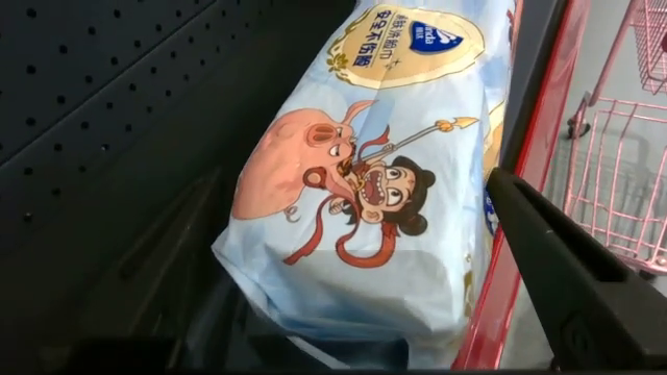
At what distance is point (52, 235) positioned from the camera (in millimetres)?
278

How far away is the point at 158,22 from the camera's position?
30.5 cm

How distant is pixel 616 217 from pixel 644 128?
1.379ft

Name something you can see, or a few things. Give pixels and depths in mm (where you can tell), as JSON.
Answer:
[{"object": "pack", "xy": [375, 198]}, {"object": "pink cart", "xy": [625, 156], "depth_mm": 1194}]

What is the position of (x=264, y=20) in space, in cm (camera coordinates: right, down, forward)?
(-8.0, -20.1, 40.0)

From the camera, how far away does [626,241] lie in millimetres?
1034

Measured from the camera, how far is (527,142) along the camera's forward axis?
229 mm

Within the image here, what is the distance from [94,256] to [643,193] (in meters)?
1.470

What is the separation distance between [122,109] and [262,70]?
147 mm

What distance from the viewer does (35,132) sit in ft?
0.830

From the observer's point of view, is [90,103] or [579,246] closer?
[579,246]

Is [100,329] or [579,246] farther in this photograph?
[579,246]

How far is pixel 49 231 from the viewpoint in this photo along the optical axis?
10.87 inches

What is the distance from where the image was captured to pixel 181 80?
1.100 feet

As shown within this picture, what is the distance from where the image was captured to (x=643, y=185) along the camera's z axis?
1.126 m

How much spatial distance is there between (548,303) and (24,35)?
13.08 inches

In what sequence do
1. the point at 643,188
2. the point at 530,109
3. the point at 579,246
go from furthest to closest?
the point at 643,188
the point at 530,109
the point at 579,246

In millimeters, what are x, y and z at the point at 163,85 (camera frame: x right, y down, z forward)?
(-160, -100, 322)
